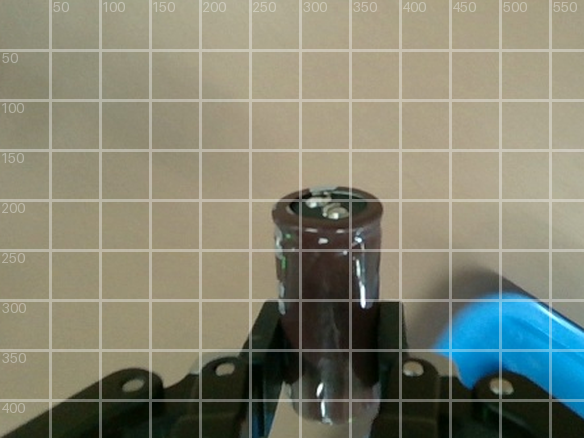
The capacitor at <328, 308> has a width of 1.1 inches.
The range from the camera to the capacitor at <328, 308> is 5.6 inches.
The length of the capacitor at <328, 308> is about 2.7 inches.
